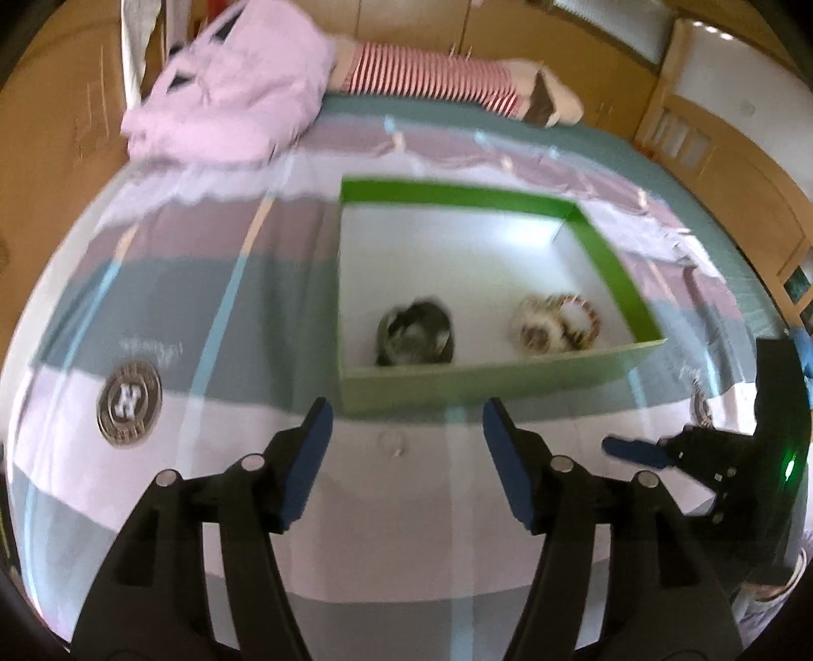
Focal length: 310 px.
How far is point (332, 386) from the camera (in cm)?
23.0
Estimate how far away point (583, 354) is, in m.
0.188
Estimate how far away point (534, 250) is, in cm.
36.1
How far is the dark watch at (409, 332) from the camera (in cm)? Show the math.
Physical span ≈ 5.8 cm
Endpoints: (376, 334), (452, 330)
Span in pixels = sqrt((452 - 376)^2 + (334 - 330)^2) = 76 px
Depth = focal length * physical span / span in pixels = 310 * 5.8 / 76 = 23.7 cm
